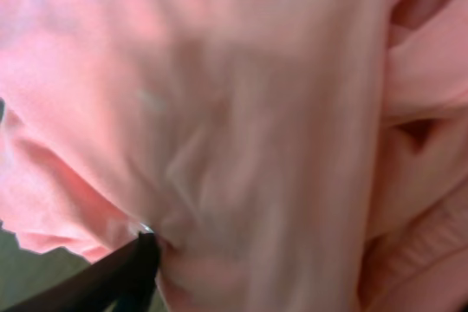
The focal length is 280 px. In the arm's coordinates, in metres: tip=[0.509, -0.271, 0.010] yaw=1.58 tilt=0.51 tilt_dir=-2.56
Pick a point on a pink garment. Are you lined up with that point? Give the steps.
Pink garment: pixel (316, 134)
Going straight down, the gripper lands at: (274, 258)
Error right in the picture ~ 0.016 m
Error up in the picture ~ 0.041 m
Picture right, in the arm's axes = (cos(yaw), sin(yaw)) = (cos(1.58), sin(1.58)) = (-0.009, 1.000)
Picture up, in the arm's axes = (-sin(yaw), cos(yaw)) = (-1.000, -0.009)
Move = error right * picture right + error up * picture up = 0.016 * (-0.009, 1.000) + 0.041 * (-1.000, -0.009) = (-0.041, 0.016) m
New position = tip + move = (0.509, -0.271) + (-0.041, 0.016) = (0.468, -0.255) m
Distance to move = sqrt((-0.041)**2 + 0.016**2) = 0.044 m
Lined up (within 0.02 m)? 0.044 >= 0.02, so no
